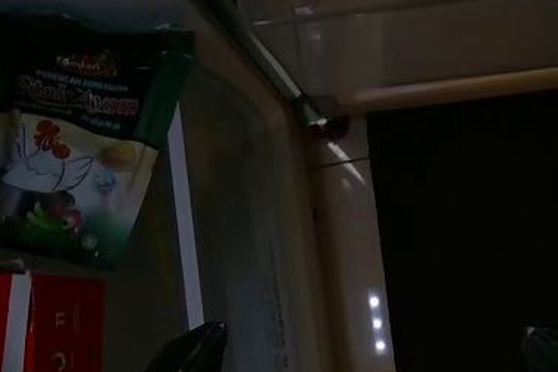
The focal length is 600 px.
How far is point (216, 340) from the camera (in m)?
0.103
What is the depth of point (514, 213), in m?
0.633
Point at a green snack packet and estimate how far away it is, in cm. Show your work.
Position in the image: (71, 137)
Opposite edges: (47, 255), (75, 23)
Span in pixels = sqrt((75 - 47)^2 + (255 - 23)^2) = 234 px
Actual span: about 15.9 cm
Distance from the camera = focal length * actual span / span in pixels = 600 * 15.9 / 234 = 40.8 cm
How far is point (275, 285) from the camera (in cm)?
59.5
